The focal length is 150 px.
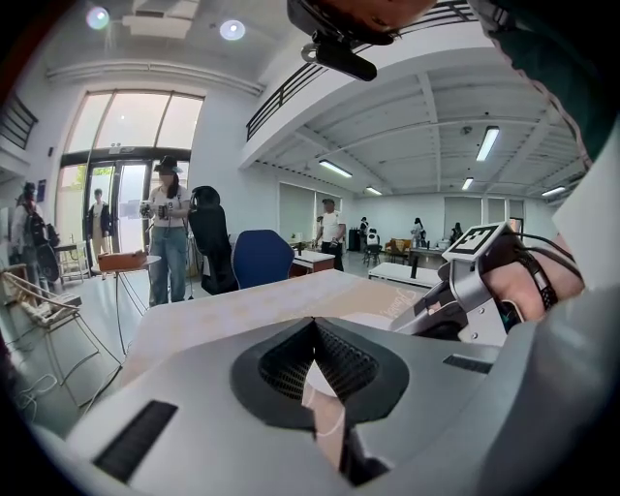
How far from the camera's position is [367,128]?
6.582 ft

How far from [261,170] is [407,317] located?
167.92 inches

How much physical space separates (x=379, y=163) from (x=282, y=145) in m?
2.443

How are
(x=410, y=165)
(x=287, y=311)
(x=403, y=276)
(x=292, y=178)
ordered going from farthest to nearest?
1. (x=292, y=178)
2. (x=410, y=165)
3. (x=403, y=276)
4. (x=287, y=311)

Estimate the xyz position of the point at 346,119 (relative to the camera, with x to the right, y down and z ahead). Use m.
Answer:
(0.547, -2.024, 1.850)

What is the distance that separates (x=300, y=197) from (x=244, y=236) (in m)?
4.007

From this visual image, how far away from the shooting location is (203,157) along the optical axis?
8.409 feet

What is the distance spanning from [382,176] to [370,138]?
244.5cm

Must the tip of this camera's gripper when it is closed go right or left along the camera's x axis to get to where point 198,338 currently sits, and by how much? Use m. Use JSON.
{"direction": "left", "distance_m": 0.193}

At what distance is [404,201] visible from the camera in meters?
4.747

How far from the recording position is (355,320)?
0.874 feet

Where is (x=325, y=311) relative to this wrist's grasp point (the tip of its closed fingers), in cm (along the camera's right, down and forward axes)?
(2.3, 8.6, 19.0)

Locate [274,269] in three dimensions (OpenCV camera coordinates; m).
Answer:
(-0.256, 0.157, 0.985)

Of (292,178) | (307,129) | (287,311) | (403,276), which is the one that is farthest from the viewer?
(292,178)

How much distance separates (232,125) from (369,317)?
15.061ft

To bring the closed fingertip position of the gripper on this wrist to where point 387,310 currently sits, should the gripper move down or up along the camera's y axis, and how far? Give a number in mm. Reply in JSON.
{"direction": "down", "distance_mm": 90}

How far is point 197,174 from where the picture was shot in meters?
2.551

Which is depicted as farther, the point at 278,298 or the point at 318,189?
the point at 318,189

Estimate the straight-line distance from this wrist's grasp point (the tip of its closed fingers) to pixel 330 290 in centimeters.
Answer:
31.3

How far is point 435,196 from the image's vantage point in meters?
4.112

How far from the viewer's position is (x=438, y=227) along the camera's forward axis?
420.7 cm

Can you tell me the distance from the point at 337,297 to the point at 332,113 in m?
2.576

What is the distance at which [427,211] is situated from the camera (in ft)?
14.287

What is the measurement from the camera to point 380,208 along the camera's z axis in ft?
17.331

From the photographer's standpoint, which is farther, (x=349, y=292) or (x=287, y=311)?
(x=349, y=292)

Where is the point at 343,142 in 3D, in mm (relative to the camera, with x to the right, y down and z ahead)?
(634, -2095, 2535)

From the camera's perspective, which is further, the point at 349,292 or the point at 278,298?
the point at 349,292
